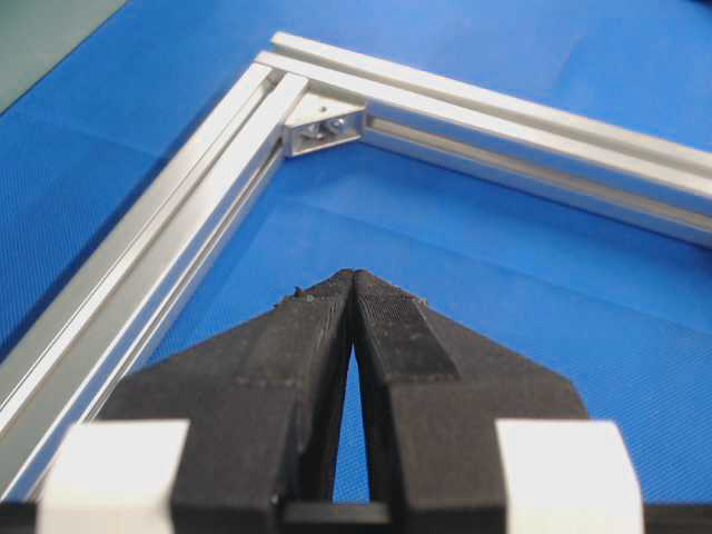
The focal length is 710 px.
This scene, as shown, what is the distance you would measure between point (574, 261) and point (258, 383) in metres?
0.239

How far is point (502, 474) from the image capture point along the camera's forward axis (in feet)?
0.209

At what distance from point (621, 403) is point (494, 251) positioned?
0.254ft

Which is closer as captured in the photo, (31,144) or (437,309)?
(437,309)

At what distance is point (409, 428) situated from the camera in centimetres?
6.9

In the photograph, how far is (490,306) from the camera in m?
0.275

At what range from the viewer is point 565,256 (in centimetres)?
29.3

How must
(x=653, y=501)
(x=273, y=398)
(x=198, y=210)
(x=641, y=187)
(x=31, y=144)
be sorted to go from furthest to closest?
(x=31, y=144)
(x=641, y=187)
(x=198, y=210)
(x=653, y=501)
(x=273, y=398)

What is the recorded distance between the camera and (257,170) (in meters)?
0.299

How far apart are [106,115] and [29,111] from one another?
0.036 meters

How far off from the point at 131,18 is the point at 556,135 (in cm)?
23.8

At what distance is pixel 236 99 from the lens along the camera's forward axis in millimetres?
310

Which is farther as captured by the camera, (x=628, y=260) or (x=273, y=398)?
(x=628, y=260)

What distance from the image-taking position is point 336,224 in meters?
0.297

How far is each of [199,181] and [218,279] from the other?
4.2cm

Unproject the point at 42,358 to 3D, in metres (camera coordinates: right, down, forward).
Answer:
(-0.096, 0.031, 0.225)

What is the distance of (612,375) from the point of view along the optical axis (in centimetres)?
25.8

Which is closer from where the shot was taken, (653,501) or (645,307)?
(653,501)

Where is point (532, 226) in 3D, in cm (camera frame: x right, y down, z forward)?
(8.1, -1.5, 30.3)

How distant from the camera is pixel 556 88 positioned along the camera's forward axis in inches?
14.48

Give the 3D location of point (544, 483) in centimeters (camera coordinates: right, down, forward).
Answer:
(1.8, 2.0, 6.3)

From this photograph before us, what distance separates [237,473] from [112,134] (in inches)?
11.48

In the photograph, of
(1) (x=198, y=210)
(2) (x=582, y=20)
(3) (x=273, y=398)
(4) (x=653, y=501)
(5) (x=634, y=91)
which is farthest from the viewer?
(2) (x=582, y=20)
